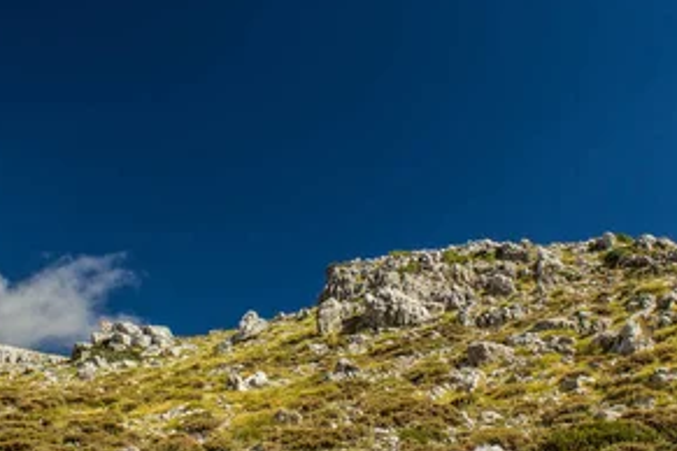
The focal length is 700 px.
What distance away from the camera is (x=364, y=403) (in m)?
30.6

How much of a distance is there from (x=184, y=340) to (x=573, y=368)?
45.2m

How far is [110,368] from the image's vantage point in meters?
56.8

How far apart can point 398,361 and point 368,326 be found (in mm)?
12650

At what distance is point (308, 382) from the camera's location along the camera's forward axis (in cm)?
3870

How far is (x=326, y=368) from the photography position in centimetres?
4161

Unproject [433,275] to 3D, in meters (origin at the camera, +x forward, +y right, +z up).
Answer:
(64.86, 8.08, -4.66)

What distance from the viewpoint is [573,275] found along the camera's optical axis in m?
61.6

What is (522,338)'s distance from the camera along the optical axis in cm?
4093

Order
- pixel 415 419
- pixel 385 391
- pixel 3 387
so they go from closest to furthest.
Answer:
pixel 415 419
pixel 385 391
pixel 3 387

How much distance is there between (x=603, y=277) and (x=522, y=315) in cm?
1387

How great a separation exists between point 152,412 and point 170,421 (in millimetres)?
3355

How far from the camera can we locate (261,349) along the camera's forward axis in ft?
175

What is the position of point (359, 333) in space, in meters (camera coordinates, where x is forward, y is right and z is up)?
(53.55, 1.30, -8.30)

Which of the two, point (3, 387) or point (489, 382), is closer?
point (489, 382)

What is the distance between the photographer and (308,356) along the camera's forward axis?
47.9 metres

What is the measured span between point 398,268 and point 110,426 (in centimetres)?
4379

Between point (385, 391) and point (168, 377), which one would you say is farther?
point (168, 377)

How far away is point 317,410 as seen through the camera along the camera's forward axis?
30.8 metres

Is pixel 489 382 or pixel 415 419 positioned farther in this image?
pixel 489 382

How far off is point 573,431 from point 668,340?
52.9 ft

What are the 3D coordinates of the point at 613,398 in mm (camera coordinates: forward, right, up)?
(27688, 9836, -6480)

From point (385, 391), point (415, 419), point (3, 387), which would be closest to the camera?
point (415, 419)
